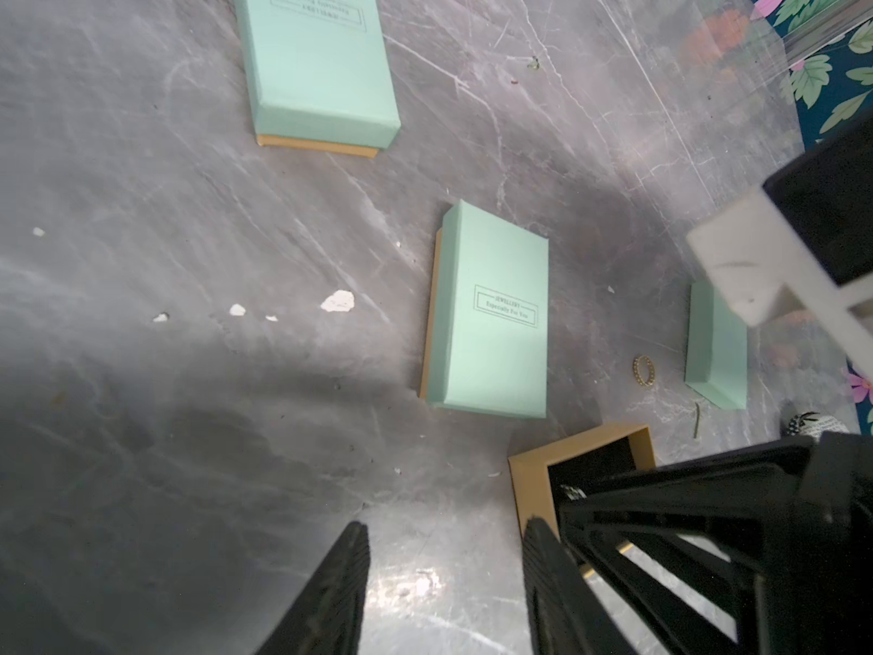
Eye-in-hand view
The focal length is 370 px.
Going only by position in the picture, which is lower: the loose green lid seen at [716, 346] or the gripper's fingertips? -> the gripper's fingertips
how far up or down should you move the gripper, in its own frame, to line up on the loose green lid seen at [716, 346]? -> down: 4.0 cm
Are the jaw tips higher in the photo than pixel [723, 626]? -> yes
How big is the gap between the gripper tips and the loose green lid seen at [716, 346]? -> 25.4 cm
